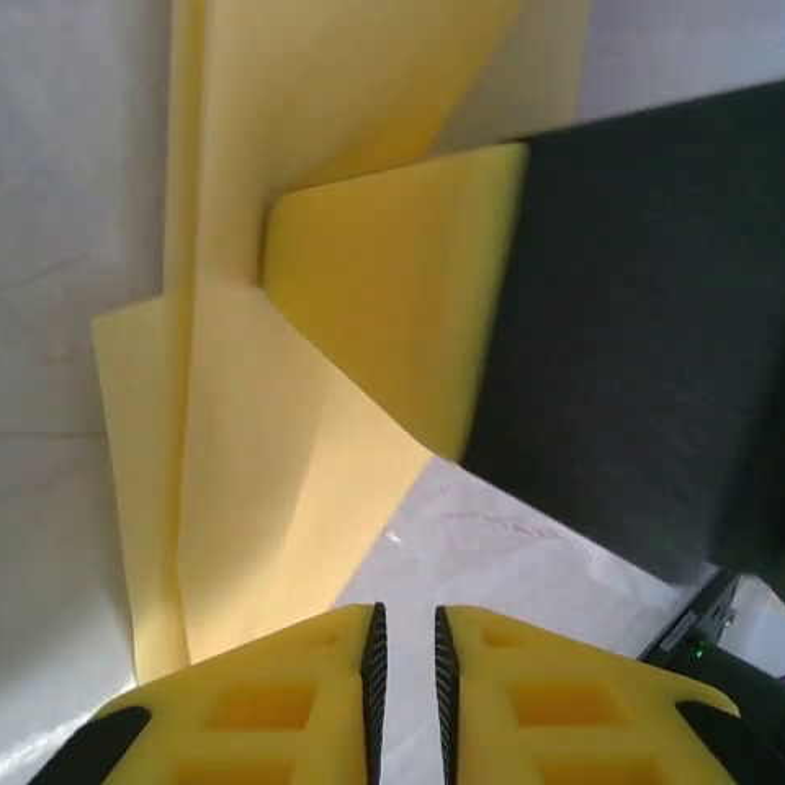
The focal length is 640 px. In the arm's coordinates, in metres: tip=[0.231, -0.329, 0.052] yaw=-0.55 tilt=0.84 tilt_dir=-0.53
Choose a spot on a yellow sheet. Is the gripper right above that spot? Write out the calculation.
Yellow sheet: pixel (291, 102)
Spot straight below the gripper: (268, 543)
Error right in the image ≈ 0.012 m
Error up in the image ≈ 0.071 m
Image right, in the arm's axes = (cos(yaw), sin(yaw)) = (cos(-0.55), sin(-0.55)) = (0.853, -0.523)
Image up, in the arm's axes = (-sin(yaw), cos(yaw)) = (0.523, 0.853)
Move = error right · image right + error up · image up = 0.012 · (0.853, -0.523) + 0.071 · (0.523, 0.853) = (0.047, 0.054) m
Goal = tip + move = (0.231, -0.329) + (0.047, 0.054) = (0.278, -0.275) m
Length of the move = √(0.047² + 0.054²) = 0.072 m
Lined up (within 0.02 m)? 0.072 ≥ 0.02, so no
